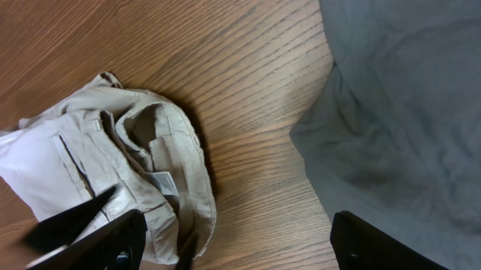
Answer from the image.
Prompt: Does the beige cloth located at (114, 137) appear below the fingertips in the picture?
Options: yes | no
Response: no

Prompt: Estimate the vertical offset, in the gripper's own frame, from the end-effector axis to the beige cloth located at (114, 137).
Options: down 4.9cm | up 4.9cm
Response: down 4.9cm

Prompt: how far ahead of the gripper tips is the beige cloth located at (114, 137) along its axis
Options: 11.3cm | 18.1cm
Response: 18.1cm

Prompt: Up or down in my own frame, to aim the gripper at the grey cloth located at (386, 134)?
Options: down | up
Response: down

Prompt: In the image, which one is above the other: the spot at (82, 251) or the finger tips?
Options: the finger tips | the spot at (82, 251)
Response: the finger tips

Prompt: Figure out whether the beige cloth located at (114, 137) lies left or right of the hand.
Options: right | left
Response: left

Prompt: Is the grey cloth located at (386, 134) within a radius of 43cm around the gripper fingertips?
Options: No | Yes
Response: Yes

